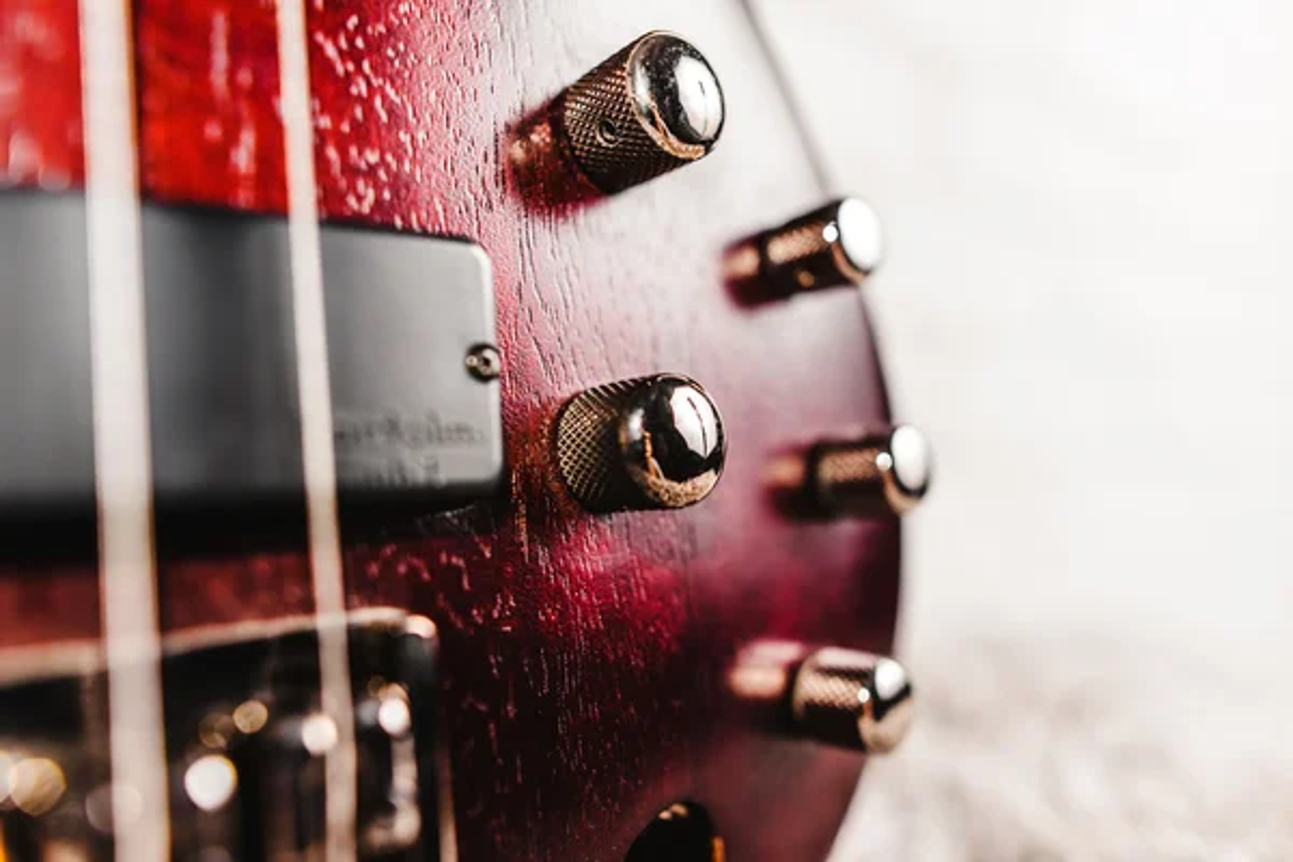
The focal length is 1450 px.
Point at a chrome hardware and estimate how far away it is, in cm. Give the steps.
Position in the image: (641, 445)
Endpoints: (557, 453), (725, 438)
Span in the image = √((725 − 557)² + (453 − 438)²) = 169 px
Physical span ≈ 2.2 cm
Depth = focal length × physical span ÷ span in the image = 1450 × 2.2 ÷ 169 = 18.9 cm
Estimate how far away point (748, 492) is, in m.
0.232
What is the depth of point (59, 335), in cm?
15.8
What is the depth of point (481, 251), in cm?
19.2
